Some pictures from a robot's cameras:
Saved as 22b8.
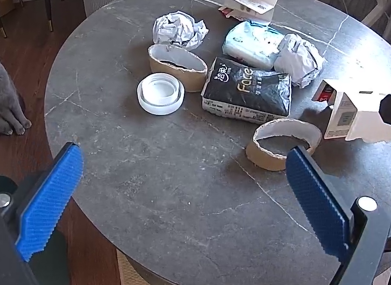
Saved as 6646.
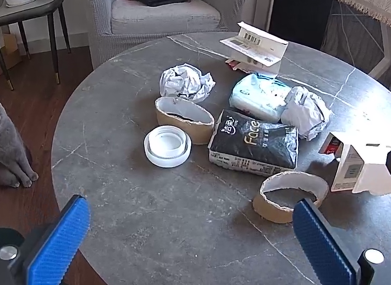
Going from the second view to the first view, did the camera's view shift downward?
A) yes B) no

A

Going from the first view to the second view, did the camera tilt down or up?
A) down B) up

B

